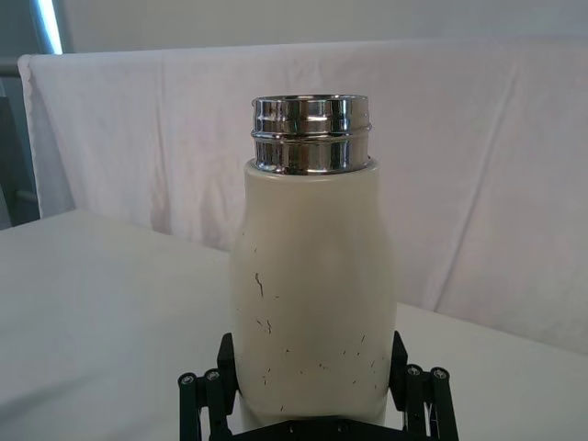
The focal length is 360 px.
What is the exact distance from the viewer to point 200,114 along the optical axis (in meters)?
0.606

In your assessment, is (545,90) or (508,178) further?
(508,178)

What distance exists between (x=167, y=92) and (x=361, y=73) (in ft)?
1.170

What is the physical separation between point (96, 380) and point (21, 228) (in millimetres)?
496

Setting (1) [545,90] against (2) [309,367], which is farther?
(1) [545,90]

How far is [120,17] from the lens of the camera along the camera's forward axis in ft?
3.246

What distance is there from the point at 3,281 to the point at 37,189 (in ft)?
1.510

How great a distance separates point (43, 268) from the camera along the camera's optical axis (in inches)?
20.55

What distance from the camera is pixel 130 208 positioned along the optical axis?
2.547 feet

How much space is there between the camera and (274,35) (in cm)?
76.5

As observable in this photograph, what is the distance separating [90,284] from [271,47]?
1.367 ft

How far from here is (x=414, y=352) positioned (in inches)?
14.59

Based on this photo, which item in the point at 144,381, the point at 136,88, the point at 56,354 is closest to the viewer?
the point at 144,381

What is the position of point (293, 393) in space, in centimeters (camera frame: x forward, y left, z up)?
(13.7, 0.1, -6.4)

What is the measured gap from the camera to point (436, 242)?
46.5cm

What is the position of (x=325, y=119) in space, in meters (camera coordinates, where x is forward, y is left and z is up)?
(0.111, -0.009, 0.033)

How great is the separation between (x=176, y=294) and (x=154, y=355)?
0.381 feet

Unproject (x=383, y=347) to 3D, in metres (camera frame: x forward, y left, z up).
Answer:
(0.142, -0.034, -0.048)

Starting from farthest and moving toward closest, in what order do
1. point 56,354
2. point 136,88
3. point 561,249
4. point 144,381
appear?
point 136,88
point 561,249
point 56,354
point 144,381

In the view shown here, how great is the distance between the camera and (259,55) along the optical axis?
0.523 m

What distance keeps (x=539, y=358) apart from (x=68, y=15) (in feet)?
4.657

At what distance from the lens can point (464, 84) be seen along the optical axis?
399 mm

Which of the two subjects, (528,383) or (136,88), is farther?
(136,88)
